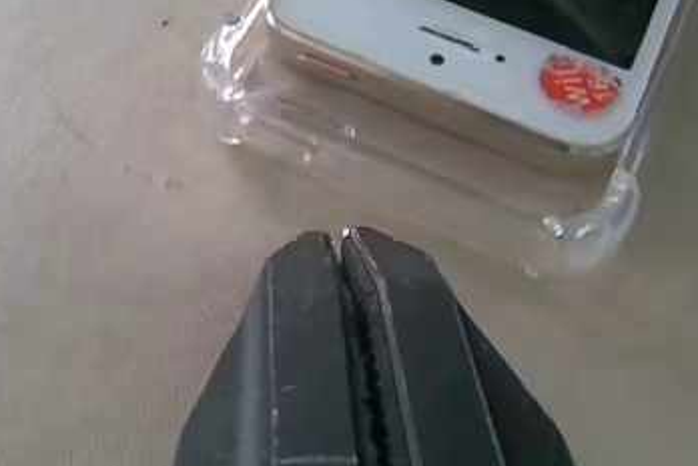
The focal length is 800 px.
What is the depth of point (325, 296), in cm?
8.7
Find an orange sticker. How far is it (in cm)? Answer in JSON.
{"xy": [578, 87], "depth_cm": 10.8}
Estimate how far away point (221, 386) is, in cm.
7.8
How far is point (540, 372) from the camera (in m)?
0.10
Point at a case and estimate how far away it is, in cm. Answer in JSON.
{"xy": [552, 217], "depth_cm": 10.7}
